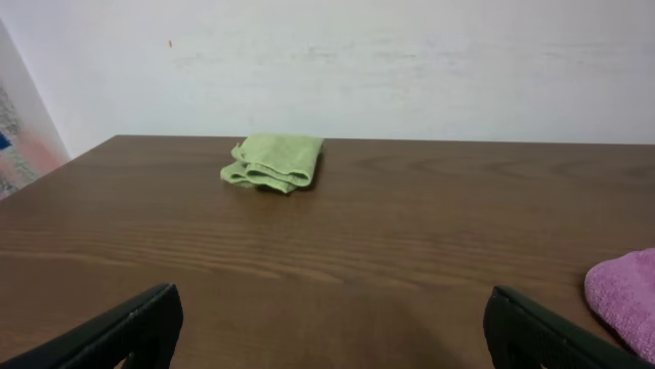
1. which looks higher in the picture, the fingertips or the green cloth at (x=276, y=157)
the green cloth at (x=276, y=157)
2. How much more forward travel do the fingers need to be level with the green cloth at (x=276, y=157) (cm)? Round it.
38
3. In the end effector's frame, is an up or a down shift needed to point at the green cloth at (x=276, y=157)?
down
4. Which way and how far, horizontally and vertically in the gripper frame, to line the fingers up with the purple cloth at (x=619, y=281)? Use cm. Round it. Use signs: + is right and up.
(27, -14)
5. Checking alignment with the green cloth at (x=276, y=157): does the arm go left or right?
left
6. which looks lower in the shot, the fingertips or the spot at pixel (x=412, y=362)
the spot at pixel (x=412, y=362)
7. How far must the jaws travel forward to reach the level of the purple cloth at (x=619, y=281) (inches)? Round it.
7
